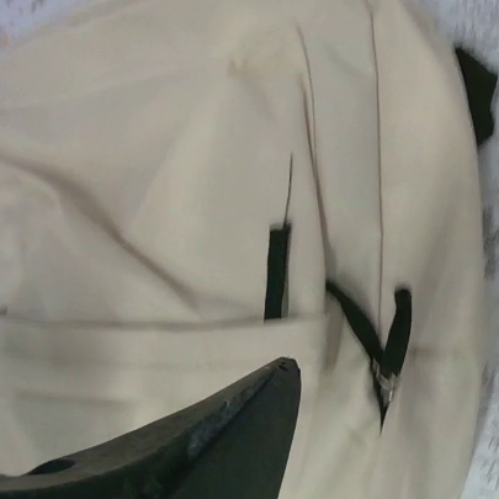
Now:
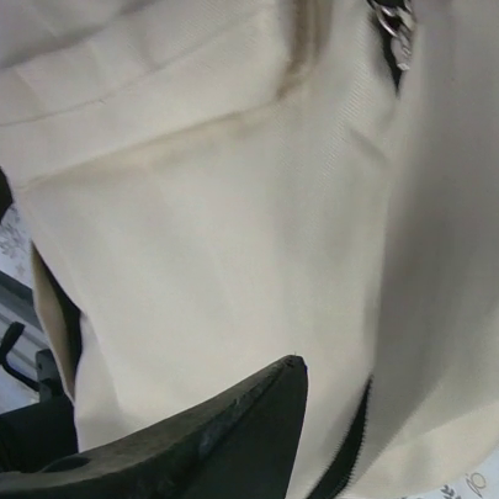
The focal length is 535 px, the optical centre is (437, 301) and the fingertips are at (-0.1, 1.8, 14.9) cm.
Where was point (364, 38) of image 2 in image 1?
[362, 378]
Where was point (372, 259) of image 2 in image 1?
out of view
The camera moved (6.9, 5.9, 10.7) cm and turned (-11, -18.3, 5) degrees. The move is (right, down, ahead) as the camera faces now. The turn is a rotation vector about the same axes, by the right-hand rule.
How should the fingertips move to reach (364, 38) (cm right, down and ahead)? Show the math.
Same point in image 1: (362, 378)
Lens distortion: small
Corrected for the turn = (362, 378) rotated by (11, 18.3, -5) degrees = (537, 273)
Disparity in y = 273 - 38 = 235 px
Pixels from centre = 273 - 301 = -28 px
Depth = (focal length × move down - pixels from centre × move ahead) / disparity = (535 × 5.9 - (-28) × 10.7) / 235 = (3156.5 - (-299.6)) / 235 = 3456.1 / 235 = 14.7 cm
Right of the camera = (x - centre x) × depth / focal length = (364 - 437) × 14.7 / 535 = -2.0 cm
Down from the camera = (y - centre y) × depth / focal length = (38 - 301) × 14.7 / 535 = -7.2 cm
Offset = (right, down, depth) - fingertips = (-2.0, -7.2, 14.7) - (-0.1, 1.8, 14.9) = (-1.9, -9.0, -0.2) cm
Between the fingers? no
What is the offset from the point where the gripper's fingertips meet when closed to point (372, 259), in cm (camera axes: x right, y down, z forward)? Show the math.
Same point in image 1: out of view, so can't triangulate
Depth ≈ 16.4 cm
Right of the camera = (x - centre x) × depth / focal length = (372 - 437) × 16.4 / 535 = -2.0 cm
Down from the camera = (y - centre y) × depth / focal length = (259 - 301) × 16.4 / 535 = -1.3 cm
Offset = (right, down, depth) - fingertips = (-2.0, -1.3, 16.4) - (-0.1, 1.8, 14.9) = (-1.9, -3.1, 1.5) cm
Between the fingers? no
